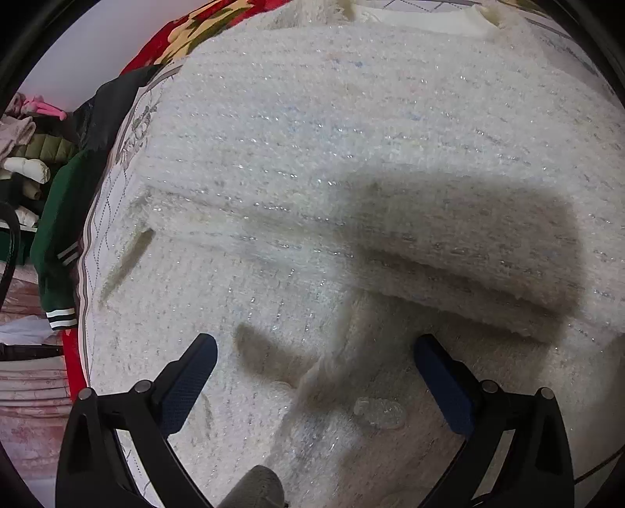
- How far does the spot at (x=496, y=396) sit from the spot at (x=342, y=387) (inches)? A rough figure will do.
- 3 inches
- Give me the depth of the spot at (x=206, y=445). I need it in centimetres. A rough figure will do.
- 12 centimetres
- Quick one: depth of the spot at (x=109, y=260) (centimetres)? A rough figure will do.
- 19 centimetres
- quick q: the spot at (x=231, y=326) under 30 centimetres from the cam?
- yes
